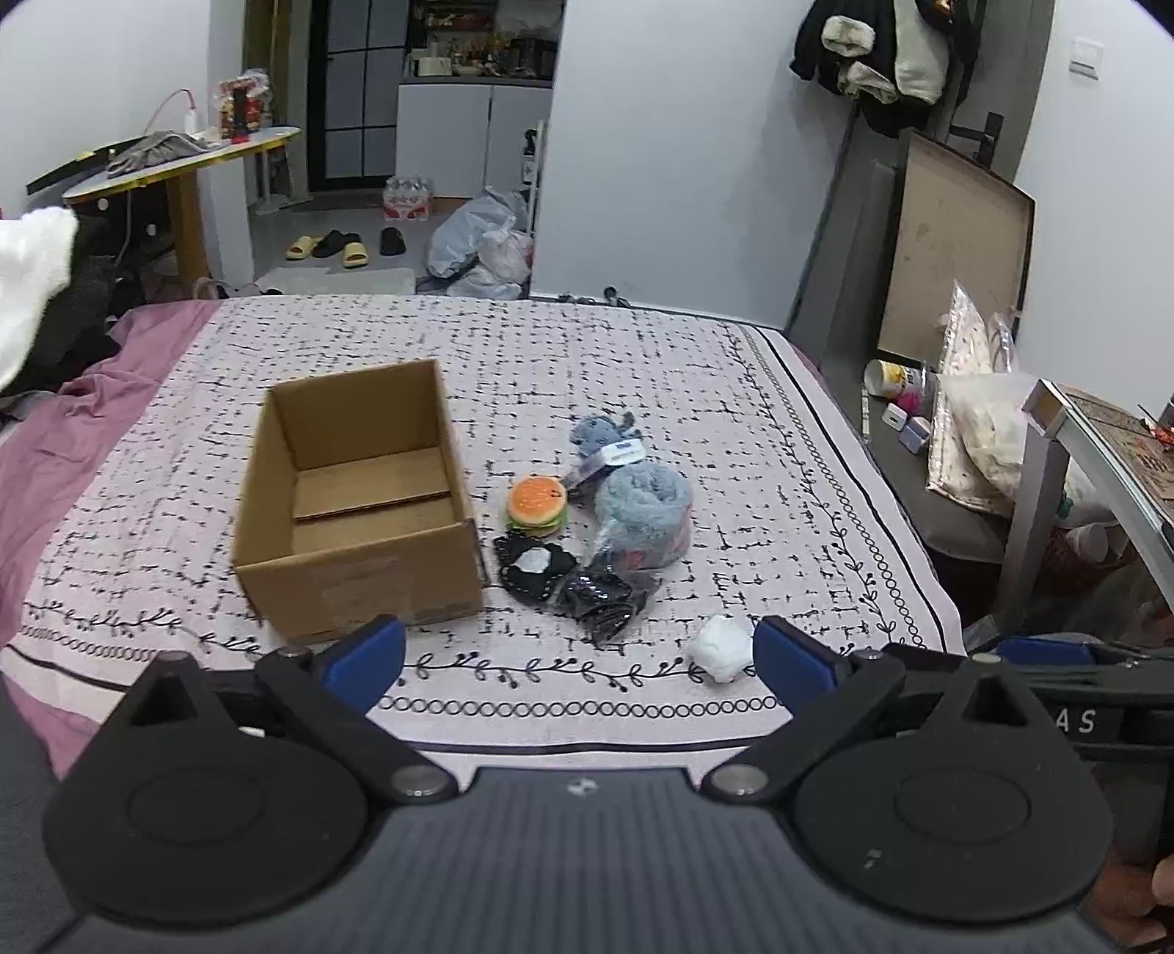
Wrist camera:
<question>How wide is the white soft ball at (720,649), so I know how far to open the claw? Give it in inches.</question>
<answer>A gripper closing on the white soft ball at (720,649) needs an opening of about 1.8 inches.</answer>
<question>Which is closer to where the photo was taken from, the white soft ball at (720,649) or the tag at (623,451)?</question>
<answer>Of the white soft ball at (720,649) and the tag at (623,451), the camera is closer to the white soft ball.</answer>
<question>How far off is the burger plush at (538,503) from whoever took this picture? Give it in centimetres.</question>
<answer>The z-distance from the camera to the burger plush at (538,503) is 44.0 centimetres.</answer>
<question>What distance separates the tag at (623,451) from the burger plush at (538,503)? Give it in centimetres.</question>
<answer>The real-world distance between the tag at (623,451) and the burger plush at (538,503) is approximately 8.3 centimetres.</answer>
